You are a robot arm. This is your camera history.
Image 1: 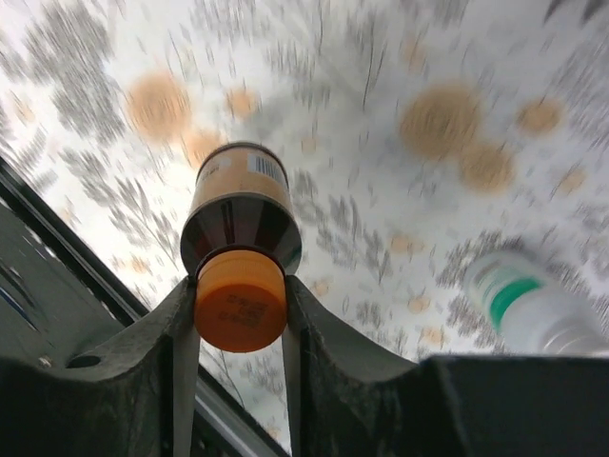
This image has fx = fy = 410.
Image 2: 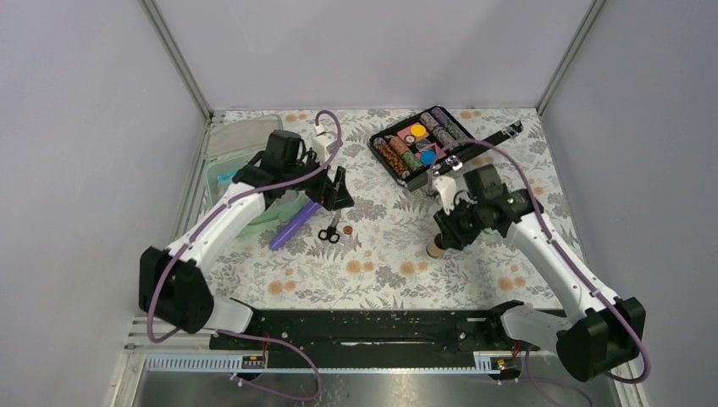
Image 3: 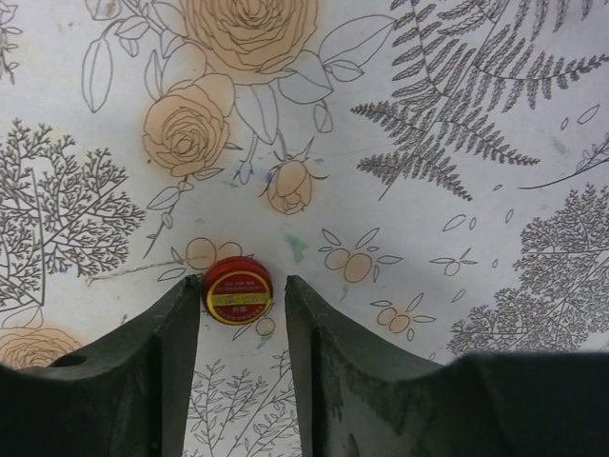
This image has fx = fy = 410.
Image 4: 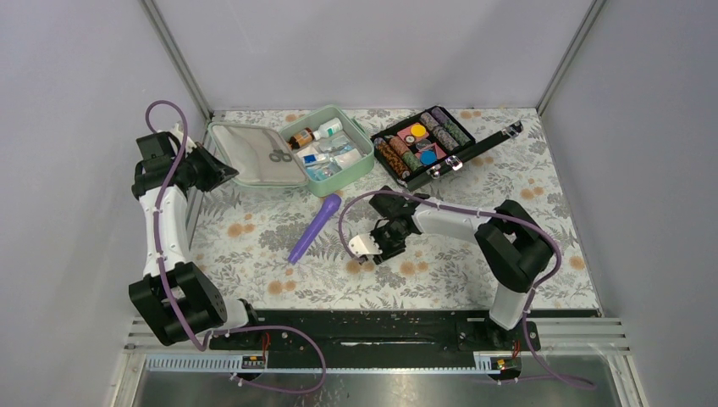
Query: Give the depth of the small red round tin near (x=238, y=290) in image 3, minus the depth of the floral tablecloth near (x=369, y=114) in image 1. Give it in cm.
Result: -10.1 cm
